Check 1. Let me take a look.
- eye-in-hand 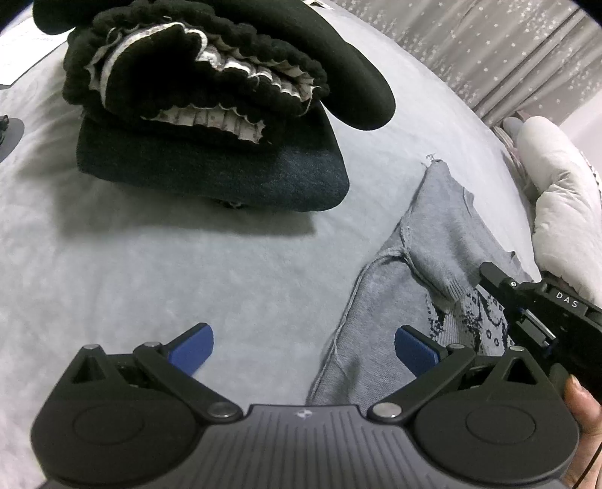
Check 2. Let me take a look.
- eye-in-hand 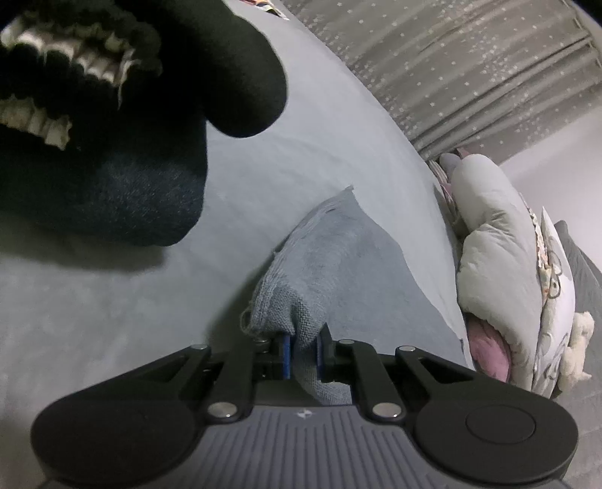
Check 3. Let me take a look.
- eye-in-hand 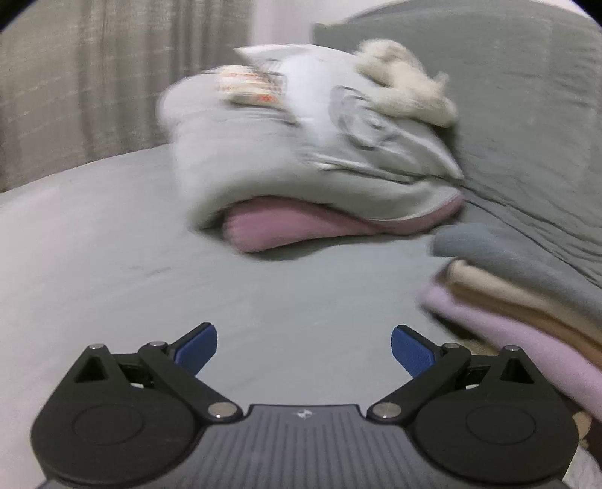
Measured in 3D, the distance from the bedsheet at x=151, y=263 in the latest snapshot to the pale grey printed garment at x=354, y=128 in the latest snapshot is 420 mm.
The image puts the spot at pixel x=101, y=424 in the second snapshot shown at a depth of 43 mm.
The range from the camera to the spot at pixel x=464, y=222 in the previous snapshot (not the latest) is 983 mm.
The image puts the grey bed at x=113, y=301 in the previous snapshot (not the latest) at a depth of 121 mm.
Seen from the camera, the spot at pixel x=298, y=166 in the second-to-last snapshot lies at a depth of 310 mm.
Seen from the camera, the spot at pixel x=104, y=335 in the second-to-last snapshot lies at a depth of 111 mm.
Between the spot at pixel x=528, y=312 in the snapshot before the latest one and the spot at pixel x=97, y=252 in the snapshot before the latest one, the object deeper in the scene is the spot at pixel x=528, y=312 in the snapshot before the latest one.
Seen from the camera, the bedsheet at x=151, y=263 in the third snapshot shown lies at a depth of 436 mm.
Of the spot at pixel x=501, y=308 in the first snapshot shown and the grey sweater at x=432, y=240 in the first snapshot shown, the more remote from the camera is the spot at pixel x=501, y=308 in the first snapshot shown.
